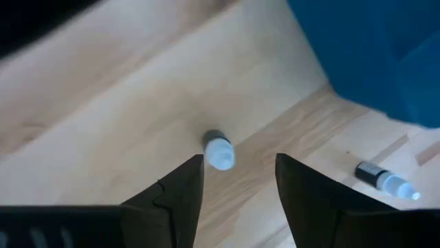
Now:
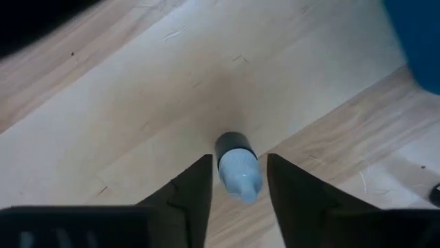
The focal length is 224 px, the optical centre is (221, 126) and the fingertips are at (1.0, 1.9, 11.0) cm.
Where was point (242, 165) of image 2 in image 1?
[221, 147]
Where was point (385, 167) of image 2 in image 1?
[322, 152]
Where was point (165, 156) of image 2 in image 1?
[164, 149]
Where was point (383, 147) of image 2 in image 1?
[320, 138]
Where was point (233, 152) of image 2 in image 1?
[215, 139]
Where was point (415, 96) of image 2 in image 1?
[336, 102]
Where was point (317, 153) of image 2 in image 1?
[275, 144]
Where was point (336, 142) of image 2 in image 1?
[287, 136]
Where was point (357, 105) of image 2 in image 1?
[299, 109]
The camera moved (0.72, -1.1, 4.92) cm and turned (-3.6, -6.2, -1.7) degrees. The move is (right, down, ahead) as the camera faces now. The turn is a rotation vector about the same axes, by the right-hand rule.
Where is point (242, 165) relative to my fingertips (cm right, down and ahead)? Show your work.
Same point in image 1: (221, 147)
Lens distortion: small
Without the rotation = (221, 147) rotated by (3.6, 6.2, 1.7) degrees = (245, 133)
Parallax in y = 133 − 165 = -32 px
Pixels from centre = 133 − 126 = 7 px
Depth = (focal length × move down − pixels from centre × move ahead) / parallax = (224 × (-1.1) − 7 × 4.92) / (-32) = (-246.4 − 34.44) / (-32) = -280.84 / (-32) = 8.8 cm
Right of the camera = (x − centre x) × depth / focal length = (242 − 221) × 8.8 / 224 = 0.8 cm
Down from the camera = (y − centre y) × depth / focal length = (165 − 126) × 8.8 / 224 = 1.5 cm
Offset = (right, down, depth) − fingertips = (0.8, 1.5, 8.8) − (1.0, 1.9, 11.0) = (-0.2, -0.4, -2.2) cm
Would the fingertips close on that exact spot? maybe
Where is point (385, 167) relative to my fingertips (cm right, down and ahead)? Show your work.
Same point in image 1: (322, 152)
Lens distortion: small
Without the rotation = (322, 152) rotated by (3.6, 6.2, 1.7) degrees = (351, 142)
Parallax in x = 351 − 385 = -34 px
Pixels from centre = 351 − 221 = 130 px
Depth = (focal length × move right − pixels from centre × move ahead) / parallax = (224 × 0.72 − 130 × 4.92) / (-34) = (161.28 − 639.6) / (-34) = -478.32 / (-34) = 14.1 cm
Right of the camera ≈ 10.5 cm
Down from the camera ≈ 2.6 cm
Offset = (right, down, depth) − fingertips = (10.5, 2.6, 14.1) − (1.0, 1.9, 11.0) = (9.5, 0.7, 3.1) cm
Would the fingertips close on that exact spot? no
